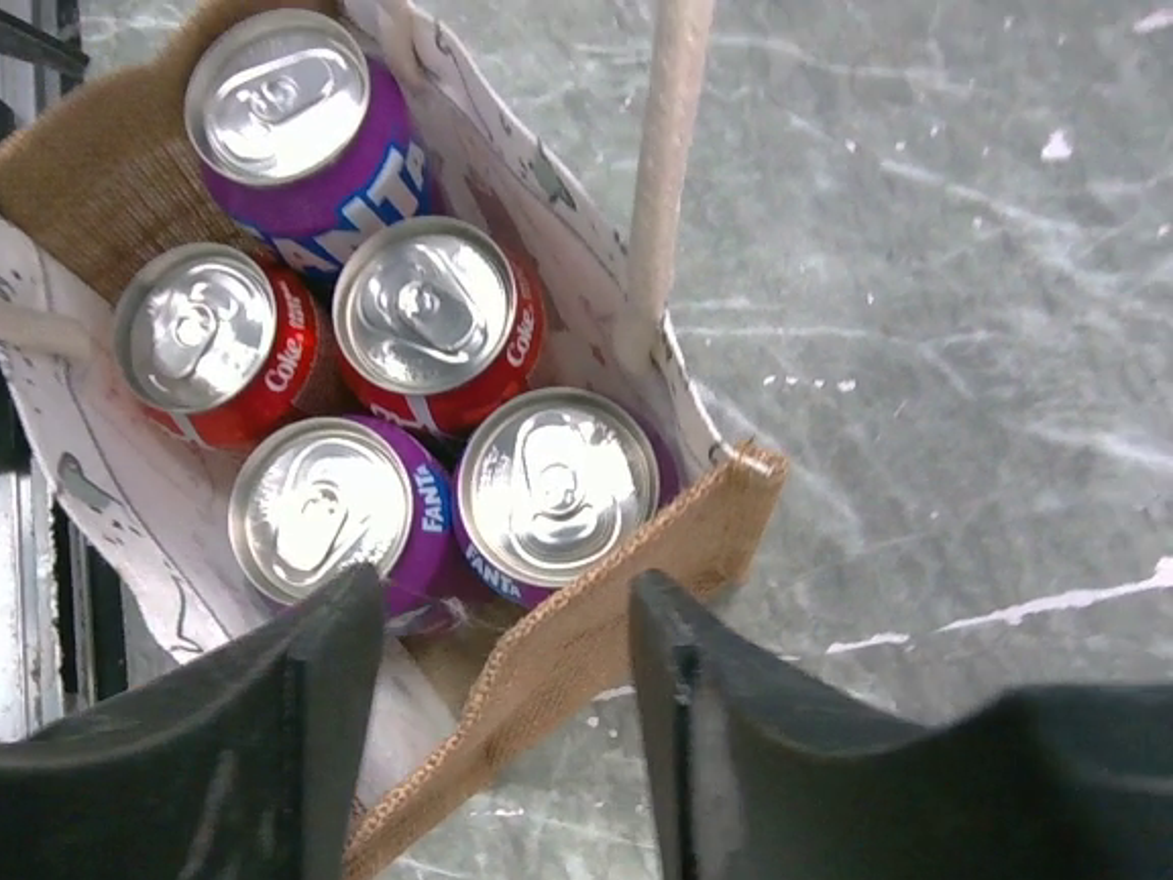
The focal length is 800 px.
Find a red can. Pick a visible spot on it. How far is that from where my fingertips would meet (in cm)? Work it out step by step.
Where the fingertips would meet: pixel (519, 573), depth ≈ 14.9 cm
Red can: pixel (225, 345), depth ≈ 23.9 cm
Forward = object depth - fingertip depth = 23.9 - 14.9 = 9.0 cm
Right of the fingertips ≈ -9.0 cm
Down from the fingertips ≈ -5.8 cm
Total distance = sqrt(forward^2 + right^2 + down^2) = sqrt(9.0^2 + (-9.0)^2 + (-5.8)^2) = 14.0 cm
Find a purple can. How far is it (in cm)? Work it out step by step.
Position in the image: (310, 153)
Opposite edges: (215, 201), (392, 77)
Span in pixels = sqrt((392 - 215)^2 + (201 - 77)^2) = 216 px
True span ≈ 6.2 cm
Distance = focal length * true span / span in pixels = 800 * 6.2 / 216 = 23.0 cm
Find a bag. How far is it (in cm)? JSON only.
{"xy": [88, 192], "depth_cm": 23.6}
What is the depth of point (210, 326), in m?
0.239
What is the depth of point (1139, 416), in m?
0.305
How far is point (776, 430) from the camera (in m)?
0.324
